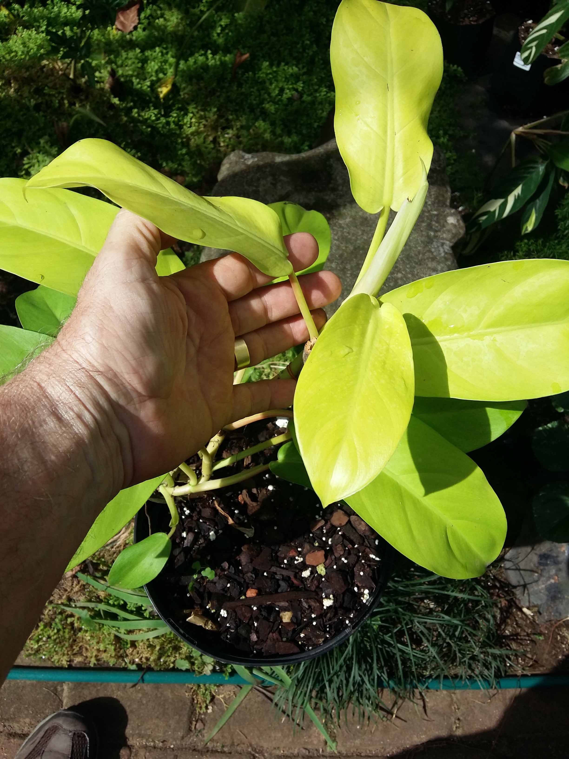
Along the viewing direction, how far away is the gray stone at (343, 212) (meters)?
0.793 meters
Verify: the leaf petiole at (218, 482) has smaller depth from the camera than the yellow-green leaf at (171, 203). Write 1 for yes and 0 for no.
0
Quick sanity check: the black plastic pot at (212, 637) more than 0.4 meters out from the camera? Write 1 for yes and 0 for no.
1
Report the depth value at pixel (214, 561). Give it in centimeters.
61.4 centimeters
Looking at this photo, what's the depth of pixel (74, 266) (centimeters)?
48.0 centimeters
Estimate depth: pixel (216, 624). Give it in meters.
0.597 meters
